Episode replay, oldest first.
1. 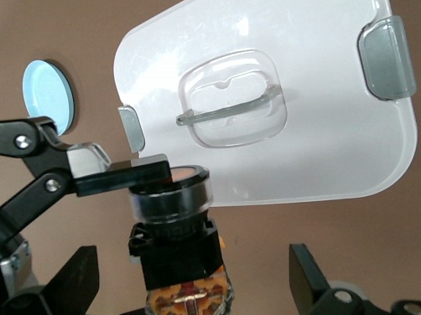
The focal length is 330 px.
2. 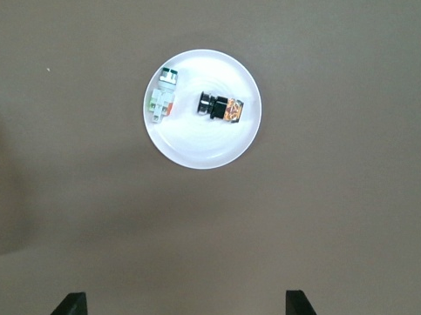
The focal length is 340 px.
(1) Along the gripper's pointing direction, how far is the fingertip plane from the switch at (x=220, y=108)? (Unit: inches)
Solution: 14 in
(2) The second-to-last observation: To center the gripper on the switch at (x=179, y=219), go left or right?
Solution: Left
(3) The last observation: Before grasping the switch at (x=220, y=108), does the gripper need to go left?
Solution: No
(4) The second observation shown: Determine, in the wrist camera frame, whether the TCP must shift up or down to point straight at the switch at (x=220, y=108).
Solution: Up
